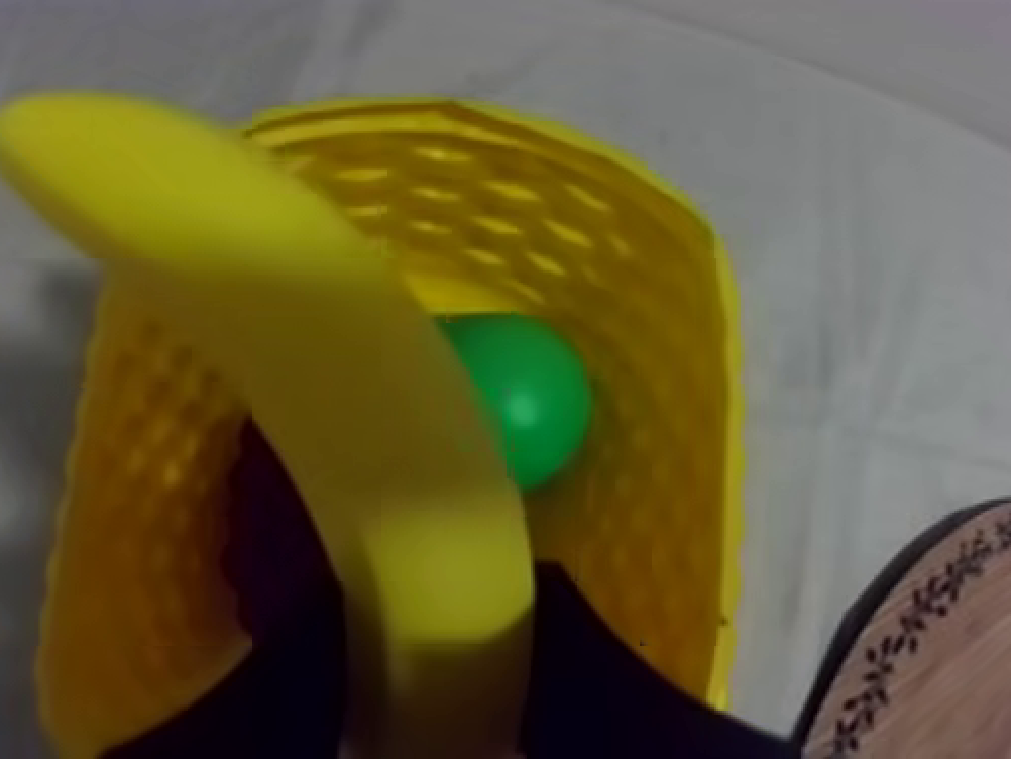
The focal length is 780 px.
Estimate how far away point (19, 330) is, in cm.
33.5
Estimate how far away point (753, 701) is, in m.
0.298
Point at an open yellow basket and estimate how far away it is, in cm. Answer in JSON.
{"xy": [632, 285], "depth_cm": 27.8}
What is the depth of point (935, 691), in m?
0.291
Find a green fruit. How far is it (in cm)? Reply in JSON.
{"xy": [533, 394], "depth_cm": 27.4}
